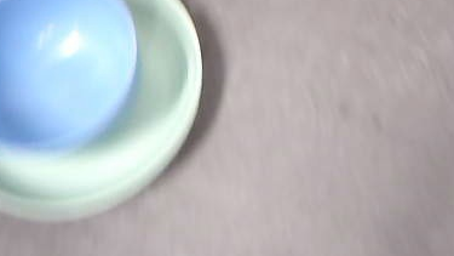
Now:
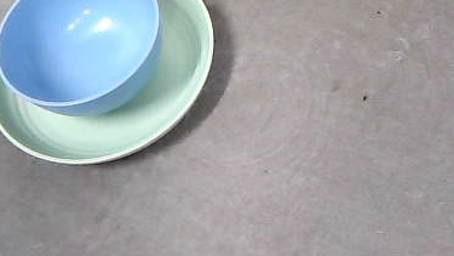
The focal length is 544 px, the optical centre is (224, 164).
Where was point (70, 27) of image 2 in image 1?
[35, 48]
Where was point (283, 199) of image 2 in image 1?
[290, 247]
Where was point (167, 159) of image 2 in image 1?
[155, 199]
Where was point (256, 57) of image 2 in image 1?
[251, 75]
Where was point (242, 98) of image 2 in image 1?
[238, 126]
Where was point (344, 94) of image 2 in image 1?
[354, 117]
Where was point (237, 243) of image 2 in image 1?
out of view
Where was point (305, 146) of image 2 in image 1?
[312, 183]
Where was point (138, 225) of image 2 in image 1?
out of view
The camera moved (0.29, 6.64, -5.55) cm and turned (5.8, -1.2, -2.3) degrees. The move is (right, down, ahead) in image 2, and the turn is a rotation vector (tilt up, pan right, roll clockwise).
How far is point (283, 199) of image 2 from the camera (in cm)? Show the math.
Match in image 1: (290, 247)
Lens distortion: small
Corrected for the turn = (290, 247) rotated by (-5.8, 1.2, 2.3) degrees = (299, 308)
Parallax in y = 308 − 199 = 109 px
Pixels from centre = 308 − 164 = 144 px
Depth = (focal length × move down − pixels from centre × move ahead) / parallax = (544 × 6.64 − 144 × (-5.55)) / 109 = (3612.16 − (-799.2)) / 109 = 4411.36 / 109 = 40.5 cm
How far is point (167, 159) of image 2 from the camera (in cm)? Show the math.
Match in image 1: (155, 199)
Lens distortion: small
Corrected for the turn = (155, 199) rotated by (-5.8, 1.2, 2.3) degrees = (163, 252)
Parallax in y = 252 − 159 = 93 px
Pixels from centre = 252 − 164 = 88 px
Depth = (focal length × move down − pixels from centre × move ahead) / parallax = (544 × 6.64 − 88 × (-5.55)) / 93 = (3612.16 − (-488.4)) / 93 = 4100.56 / 93 = 44.1 cm
